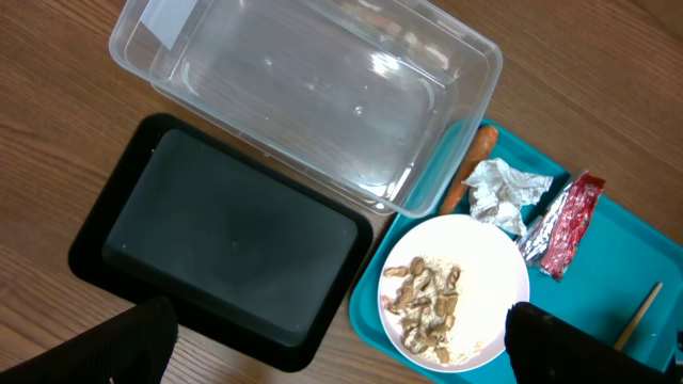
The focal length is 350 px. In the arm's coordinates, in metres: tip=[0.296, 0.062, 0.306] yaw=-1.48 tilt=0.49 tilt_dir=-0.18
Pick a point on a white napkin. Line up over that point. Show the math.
White napkin: pixel (506, 188)
Going straight down, the gripper lands at: (303, 226)
Offset right in the picture: about 0.223 m
Offset up in the picture: about 0.046 m
Picture right, in the arm's axes = (cos(yaw), sin(yaw)) = (cos(-1.48), sin(-1.48)) = (0.091, -0.996)
Picture up, in the arm's axes = (-sin(yaw), cos(yaw)) = (0.996, 0.091)
Move = offset right * picture right + offset up * picture up = 0.223 * (0.091, -0.996) + 0.046 * (0.996, 0.091) = (0.066, -0.218) m
New position = tip + move = (0.296, 0.062) + (0.066, -0.218) = (0.362, -0.156) m
Length of the move = sqrt(0.066^2 + (-0.218)^2) = 0.228 m
Already lined up (within 0.02 m)? 0.228 >= 0.02, so no
